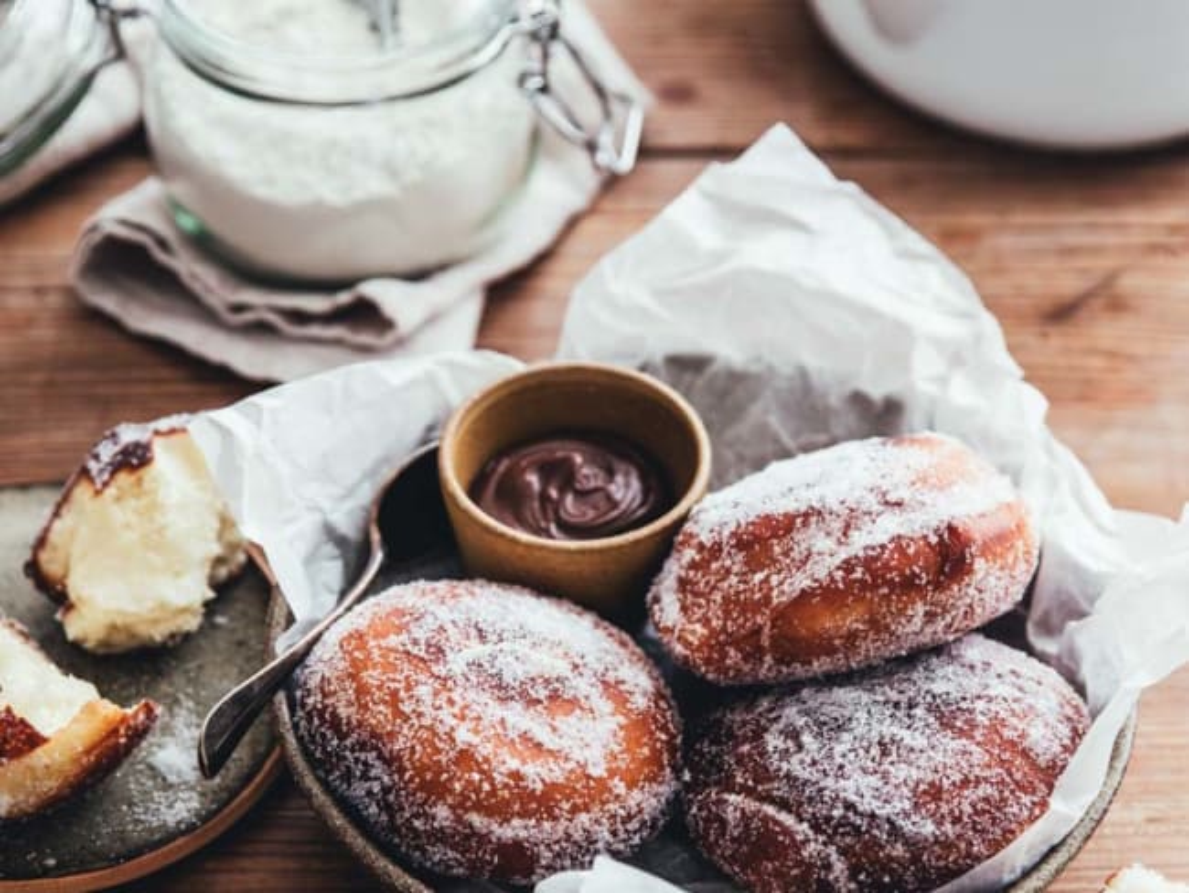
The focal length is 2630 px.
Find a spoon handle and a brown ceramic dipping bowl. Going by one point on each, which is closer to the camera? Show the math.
Spoon handle: pixel (269, 681), depth ~ 58.0 cm
Brown ceramic dipping bowl: pixel (553, 416), depth ~ 64.6 cm
Depths: 58.0 < 64.6
Closer: spoon handle
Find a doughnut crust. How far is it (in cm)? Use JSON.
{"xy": [844, 562], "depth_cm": 56.7}
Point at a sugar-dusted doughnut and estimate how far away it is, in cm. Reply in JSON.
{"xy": [489, 731], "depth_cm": 55.8}
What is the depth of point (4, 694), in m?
0.590
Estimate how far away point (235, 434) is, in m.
0.621
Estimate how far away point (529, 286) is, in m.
0.759
